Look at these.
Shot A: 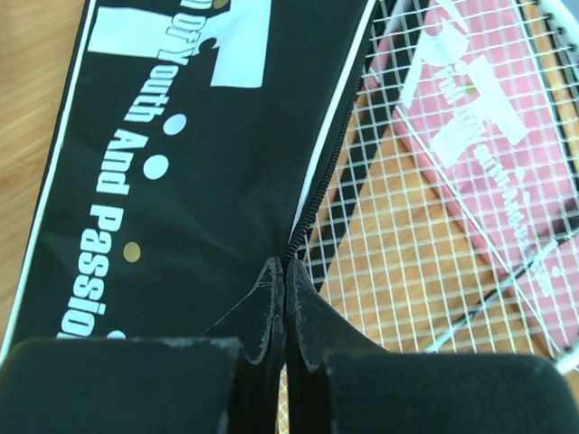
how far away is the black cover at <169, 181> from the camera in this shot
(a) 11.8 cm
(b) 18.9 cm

b

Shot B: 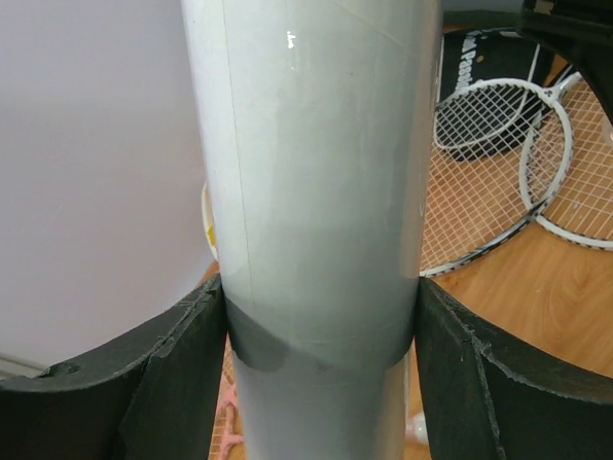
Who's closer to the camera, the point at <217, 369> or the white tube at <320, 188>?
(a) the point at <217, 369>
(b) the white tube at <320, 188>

b

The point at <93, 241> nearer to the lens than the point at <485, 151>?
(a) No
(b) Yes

a

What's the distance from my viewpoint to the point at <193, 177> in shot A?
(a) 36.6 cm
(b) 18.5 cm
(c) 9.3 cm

b

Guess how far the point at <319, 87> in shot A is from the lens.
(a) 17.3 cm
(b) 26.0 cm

a

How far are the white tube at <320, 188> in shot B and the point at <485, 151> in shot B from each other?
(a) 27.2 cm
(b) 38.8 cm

b

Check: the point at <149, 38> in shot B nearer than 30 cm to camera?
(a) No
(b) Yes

a

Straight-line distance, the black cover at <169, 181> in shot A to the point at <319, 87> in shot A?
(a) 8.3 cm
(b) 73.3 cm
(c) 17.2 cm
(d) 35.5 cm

a

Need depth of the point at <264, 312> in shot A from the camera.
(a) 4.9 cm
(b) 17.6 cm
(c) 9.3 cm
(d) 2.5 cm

c

